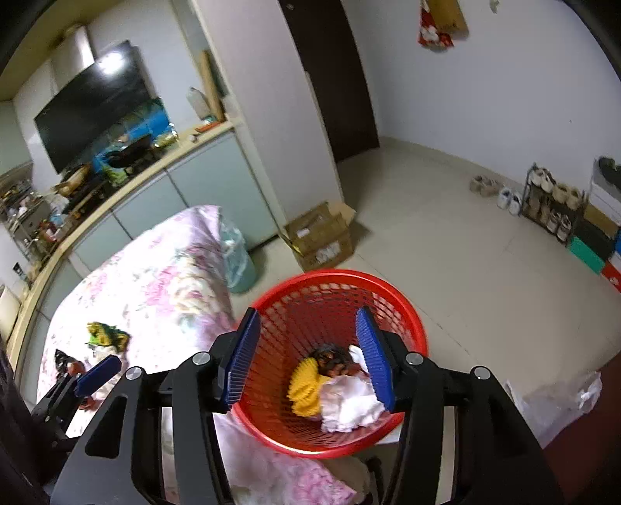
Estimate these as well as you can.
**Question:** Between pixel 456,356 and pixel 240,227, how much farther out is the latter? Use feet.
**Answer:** About 2.0 feet.

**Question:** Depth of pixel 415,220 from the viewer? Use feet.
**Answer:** Estimated at 4.1 feet.

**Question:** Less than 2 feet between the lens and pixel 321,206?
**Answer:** No

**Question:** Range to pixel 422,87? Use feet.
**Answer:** 4.4 feet.

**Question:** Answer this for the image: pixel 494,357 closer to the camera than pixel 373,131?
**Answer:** Yes

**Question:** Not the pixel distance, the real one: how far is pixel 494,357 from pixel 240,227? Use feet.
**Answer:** Looks like 4.5 feet.

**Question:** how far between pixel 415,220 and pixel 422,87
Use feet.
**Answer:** About 3.6 feet.

